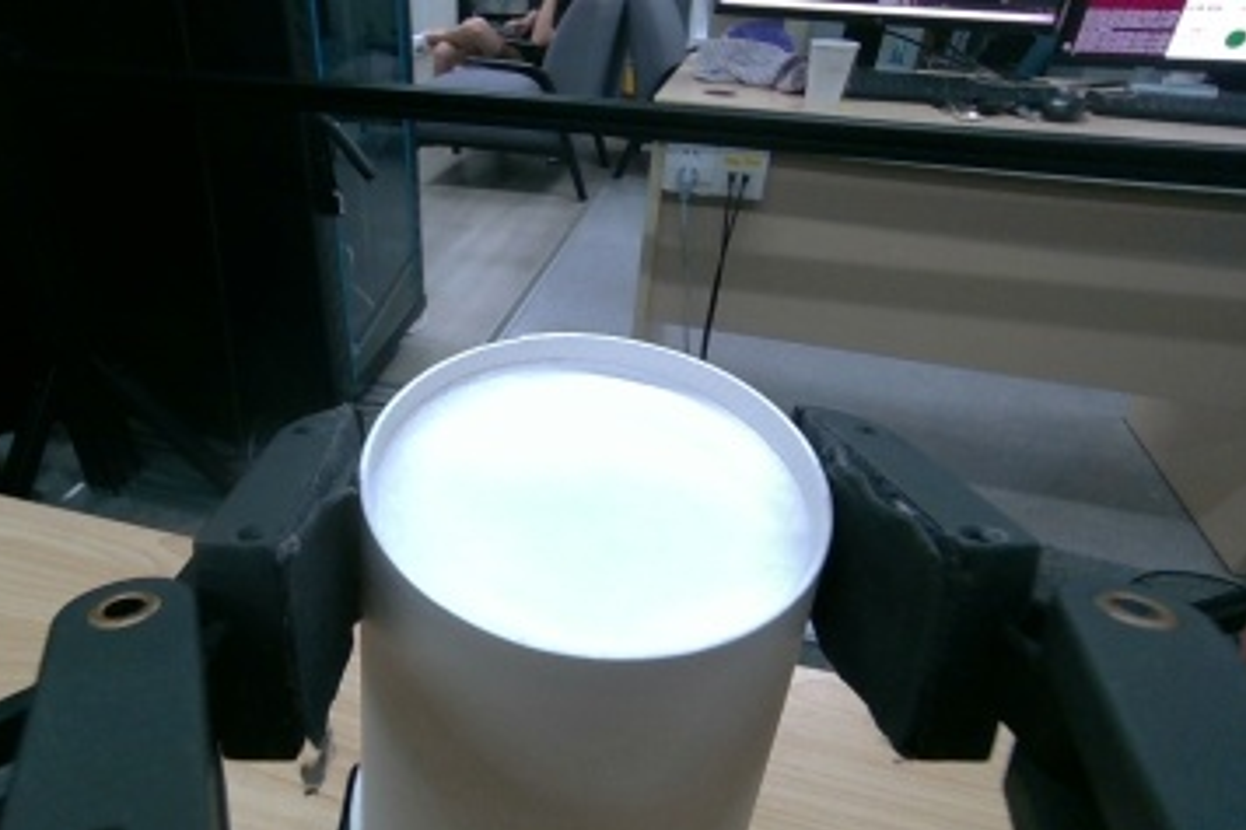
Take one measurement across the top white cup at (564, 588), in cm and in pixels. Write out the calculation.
True span ~ 4.6 cm
Edge pixels: (365, 583), (813, 596)
Span in the image = sqrt((813 - 365)**2 + (596 - 583)**2) = 448 px
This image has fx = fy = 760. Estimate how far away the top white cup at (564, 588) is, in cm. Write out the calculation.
Distance from the camera = focal length * true span / span in the image = 760 * 4.6 / 448 = 7.8 cm
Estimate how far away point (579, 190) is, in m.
3.162
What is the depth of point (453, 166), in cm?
351.8
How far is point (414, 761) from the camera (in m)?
0.083
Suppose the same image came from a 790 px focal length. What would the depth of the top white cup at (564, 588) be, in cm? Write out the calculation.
Distance from the camera = focal length * true span / span in the image = 790 * 4.6 / 448 = 8.1 cm
